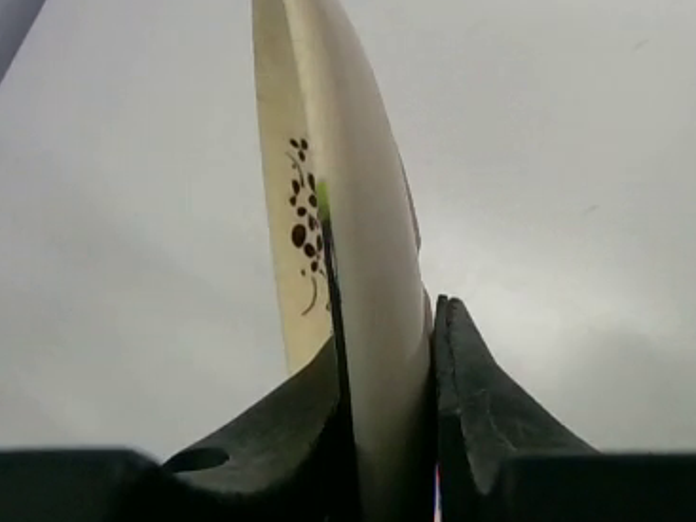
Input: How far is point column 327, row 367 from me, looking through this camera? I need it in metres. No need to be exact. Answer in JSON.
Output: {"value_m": 0.11}
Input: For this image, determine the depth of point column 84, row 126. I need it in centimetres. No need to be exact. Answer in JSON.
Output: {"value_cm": 63}
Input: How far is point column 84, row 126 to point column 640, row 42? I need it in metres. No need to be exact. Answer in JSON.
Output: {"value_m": 0.44}
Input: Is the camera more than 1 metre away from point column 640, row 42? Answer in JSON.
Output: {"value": false}
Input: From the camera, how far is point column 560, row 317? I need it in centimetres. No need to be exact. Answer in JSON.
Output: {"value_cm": 42}
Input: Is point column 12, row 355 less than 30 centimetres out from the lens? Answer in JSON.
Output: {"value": false}
